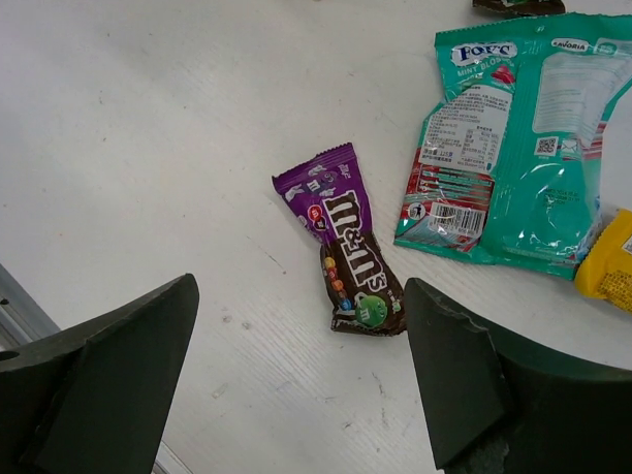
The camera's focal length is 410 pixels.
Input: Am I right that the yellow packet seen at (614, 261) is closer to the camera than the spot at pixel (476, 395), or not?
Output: no
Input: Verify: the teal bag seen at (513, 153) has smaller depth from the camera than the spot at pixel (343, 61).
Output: yes
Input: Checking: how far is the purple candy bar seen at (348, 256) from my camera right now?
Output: 26.1 cm
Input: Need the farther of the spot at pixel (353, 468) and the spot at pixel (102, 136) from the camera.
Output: the spot at pixel (102, 136)
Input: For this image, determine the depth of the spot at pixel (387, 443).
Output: 27.3 cm
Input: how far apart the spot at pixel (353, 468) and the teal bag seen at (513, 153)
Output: 23.5 cm
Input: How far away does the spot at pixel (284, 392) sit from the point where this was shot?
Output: 28.6 cm
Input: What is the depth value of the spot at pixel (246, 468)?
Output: 28.5 cm
